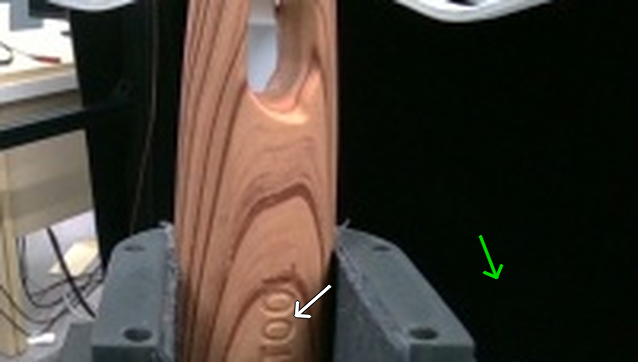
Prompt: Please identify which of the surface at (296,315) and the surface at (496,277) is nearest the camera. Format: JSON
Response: {"result": "surface at (296,315)"}

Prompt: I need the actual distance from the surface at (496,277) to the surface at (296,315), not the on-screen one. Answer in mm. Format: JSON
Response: {"result_mm": 1227}

